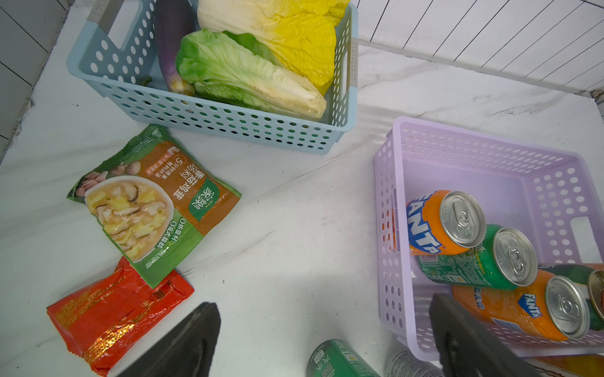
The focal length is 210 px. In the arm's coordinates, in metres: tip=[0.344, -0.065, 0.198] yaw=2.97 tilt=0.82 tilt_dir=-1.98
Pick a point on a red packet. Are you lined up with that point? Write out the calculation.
Red packet: at (103, 317)
Going straight down, the gripper lands at: (276, 281)
Gap right in the picture ≈ -0.163 m
Gap up in the picture ≈ -0.025 m
Picture right, in the arm's axes = (cos(yaw), sin(yaw)) = (cos(2.97), sin(2.97)) = (-0.985, 0.171)
Picture up, in the arm's axes = (-sin(yaw), cos(yaw)) = (-0.171, -0.985)
Move = gap right × picture right + gap up × picture up = -0.163 × (-0.985, 0.171) + (-0.025) × (-0.171, -0.985) = (0.165, -0.003) m
Target = tip + move = (0.344, -0.065) + (0.165, -0.003) = (0.509, -0.068) m
Distance to move = √(0.165² + (-0.003)²) = 0.165 m
Lined up (within 0.02 m)? 0.165 ≥ 0.02, so no
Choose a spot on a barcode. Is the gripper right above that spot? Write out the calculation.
Barcode: at (504, 324)
Going straight down, the gripper lands at: (276, 281)
Gap right in the picture ≈ 0.248 m
Gap up in the picture ≈ -0.041 m
Picture right, in the arm's axes = (cos(yaw), sin(yaw)) = (cos(2.97), sin(2.97)) = (-0.985, 0.171)
Picture up, in the arm's axes = (-sin(yaw), cos(yaw)) = (-0.171, -0.985)
Move = gap right × picture right + gap up × picture up = 0.248 × (-0.985, 0.171) + (-0.041) × (-0.171, -0.985) = (-0.237, 0.083) m
Target = tip + move = (0.344, -0.065) + (-0.237, 0.083) = (0.107, 0.018) m
Distance to move = √((-0.237)² + 0.083²) = 0.251 m
Lined up (within 0.02 m)? 0.251 ≥ 0.02, so no
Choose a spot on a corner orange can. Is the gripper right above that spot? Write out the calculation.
Corner orange can: at (445, 216)
Going straight down, the gripper lands at: (276, 281)
Gap right in the picture ≈ 0.151 m
Gap up in the picture ≈ 0.061 m
Picture right, in the arm's axes = (cos(yaw), sin(yaw)) = (cos(2.97), sin(2.97)) = (-0.985, 0.171)
Picture up, in the arm's axes = (-sin(yaw), cos(yaw)) = (-0.171, -0.985)
Move = gap right × picture right + gap up × picture up = 0.151 × (-0.985, 0.171) + 0.061 × (-0.171, -0.985) = (-0.159, -0.034) m
Target = tip + move = (0.344, -0.065) + (-0.159, -0.034) = (0.185, -0.099) m
Distance to move = √((-0.159)² + (-0.034)²) = 0.163 m
Lined up (within 0.02 m)? 0.163 ≥ 0.02, so no
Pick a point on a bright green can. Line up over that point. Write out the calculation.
Bright green can: at (498, 264)
Going straight down, the gripper lands at: (276, 281)
Gap right in the picture ≈ 0.202 m
Gap up in the picture ≈ 0.018 m
Picture right, in the arm's axes = (cos(yaw), sin(yaw)) = (cos(2.97), sin(2.97)) = (-0.985, 0.171)
Picture up, in the arm's axes = (-sin(yaw), cos(yaw)) = (-0.171, -0.985)
Move = gap right × picture right + gap up × picture up = 0.202 × (-0.985, 0.171) + 0.018 × (-0.171, -0.985) = (-0.202, 0.017) m
Target = tip + move = (0.344, -0.065) + (-0.202, 0.017) = (0.142, -0.048) m
Distance to move = √((-0.202)² + 0.017²) = 0.203 m
Lined up before the move (within 0.02 m)? 0.203 ≥ 0.02, so no
